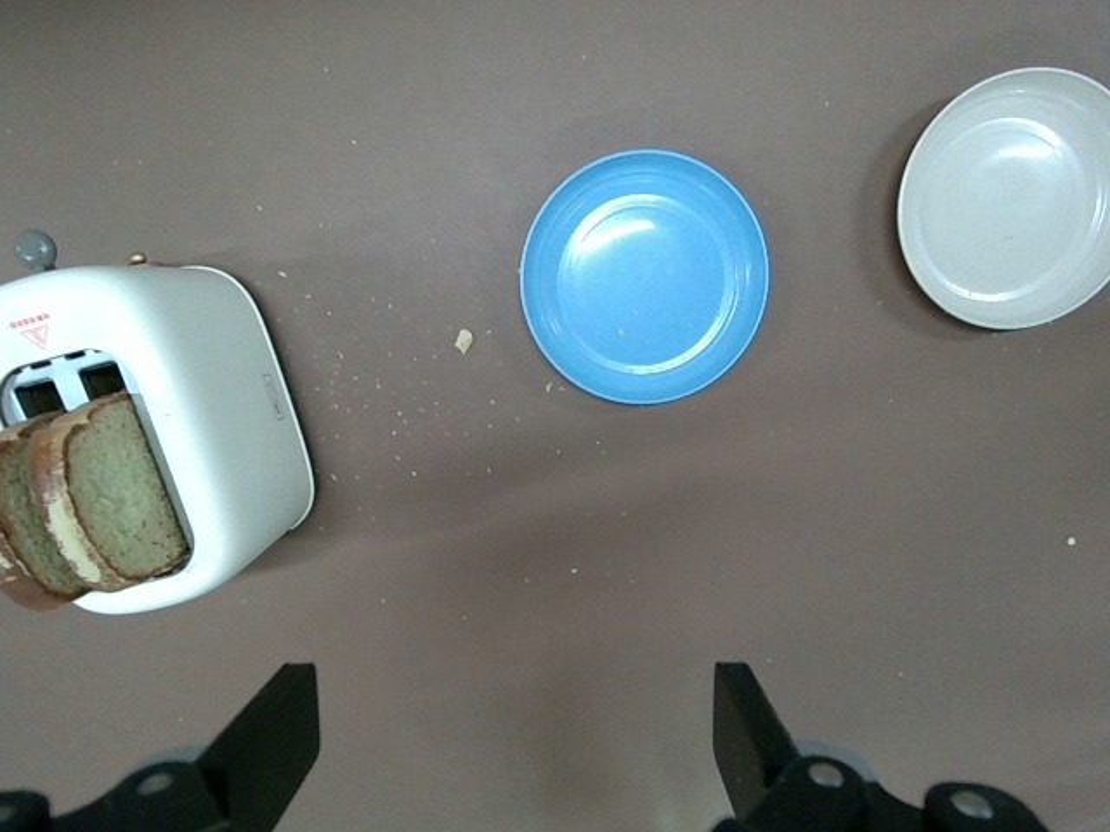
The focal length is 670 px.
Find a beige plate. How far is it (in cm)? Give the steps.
Location: (1012, 195)
Endpoints: (1003, 73), (1003, 330)
Span in the image = 330 - 73 = 257 px
True span ≈ 19.8 cm
Distance from the camera = focal length * true span / span in the image = 670 * 19.8 / 257 = 51.6 cm
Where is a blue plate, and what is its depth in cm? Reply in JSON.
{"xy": [644, 278], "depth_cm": 54.9}
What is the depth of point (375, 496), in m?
0.589
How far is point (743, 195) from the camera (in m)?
0.547
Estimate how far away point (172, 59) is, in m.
0.519
